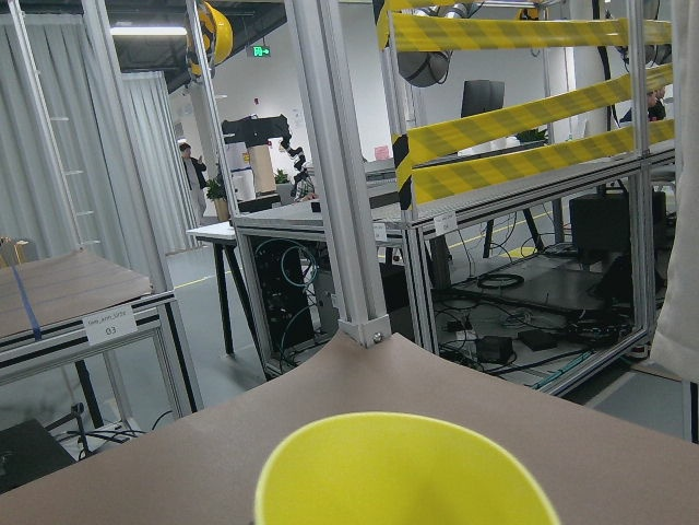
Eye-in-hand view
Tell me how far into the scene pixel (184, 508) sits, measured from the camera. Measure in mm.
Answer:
277 mm.
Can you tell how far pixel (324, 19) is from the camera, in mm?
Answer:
382 mm.
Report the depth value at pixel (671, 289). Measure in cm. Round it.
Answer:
77 cm.
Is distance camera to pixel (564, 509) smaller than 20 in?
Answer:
Yep.
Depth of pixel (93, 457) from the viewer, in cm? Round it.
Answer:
34 cm.
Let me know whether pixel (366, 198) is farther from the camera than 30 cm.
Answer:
Yep.
